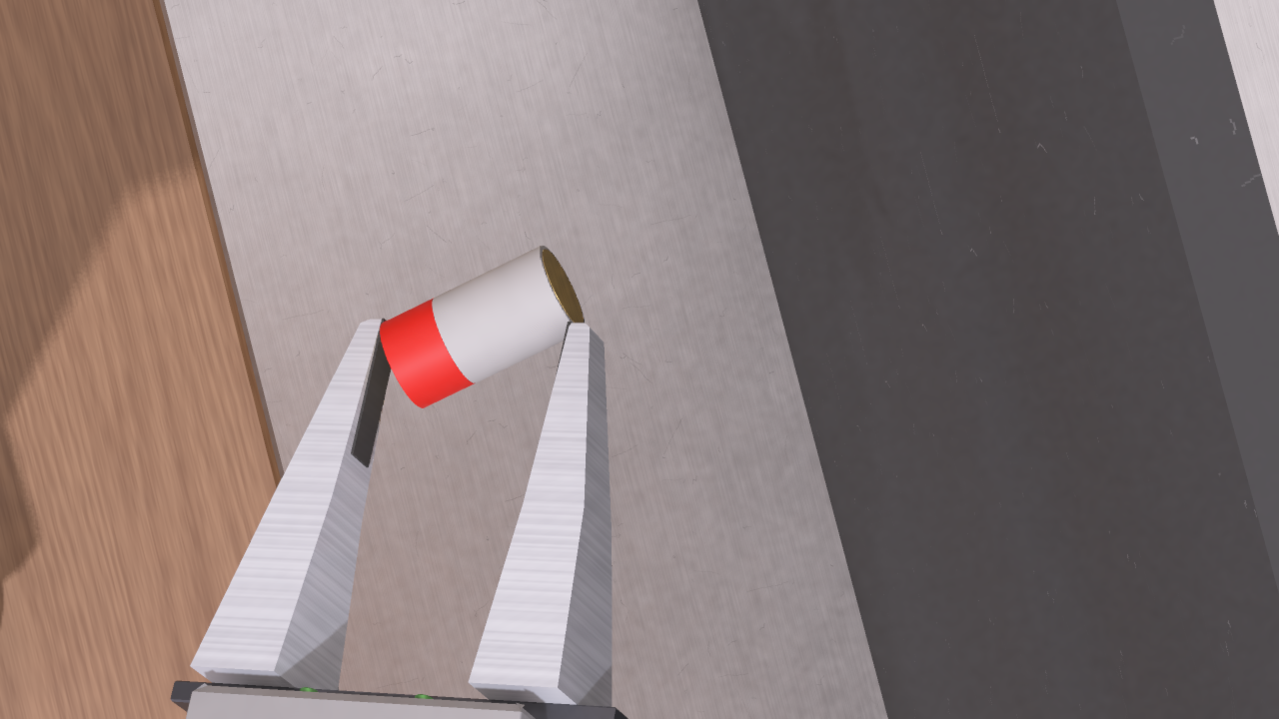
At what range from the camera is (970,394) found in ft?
4.762

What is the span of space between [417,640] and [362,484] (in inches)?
44.15

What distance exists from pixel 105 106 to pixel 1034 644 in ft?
1.152

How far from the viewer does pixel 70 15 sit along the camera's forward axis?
4.561ft

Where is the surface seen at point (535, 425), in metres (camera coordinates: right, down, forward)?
(-0.055, 0.035, 2.328)

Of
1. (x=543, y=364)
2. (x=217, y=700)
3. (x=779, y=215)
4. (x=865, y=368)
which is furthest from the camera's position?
(x=543, y=364)

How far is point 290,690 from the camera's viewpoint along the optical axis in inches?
46.10

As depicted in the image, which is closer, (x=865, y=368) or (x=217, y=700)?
(x=217, y=700)

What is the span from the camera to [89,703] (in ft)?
4.493

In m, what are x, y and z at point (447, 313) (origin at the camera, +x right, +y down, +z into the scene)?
(-0.052, -0.013, 1.192)

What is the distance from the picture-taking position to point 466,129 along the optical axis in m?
2.343

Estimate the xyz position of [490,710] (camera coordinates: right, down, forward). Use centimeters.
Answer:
(-3.8, 8.9, 112.3)

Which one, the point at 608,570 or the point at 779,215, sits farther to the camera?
the point at 779,215

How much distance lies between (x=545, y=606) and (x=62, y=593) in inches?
10.98

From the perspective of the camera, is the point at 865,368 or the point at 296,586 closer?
the point at 296,586

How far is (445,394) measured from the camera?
120.1 centimetres

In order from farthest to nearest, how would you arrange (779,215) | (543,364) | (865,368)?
(543,364) > (779,215) > (865,368)

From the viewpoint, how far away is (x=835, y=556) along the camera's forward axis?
2322mm

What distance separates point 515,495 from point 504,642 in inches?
46.68

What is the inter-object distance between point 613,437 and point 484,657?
3.903 ft

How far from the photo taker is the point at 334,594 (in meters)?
1.189

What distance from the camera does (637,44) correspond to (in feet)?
7.702

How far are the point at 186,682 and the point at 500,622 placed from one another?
0.318 ft
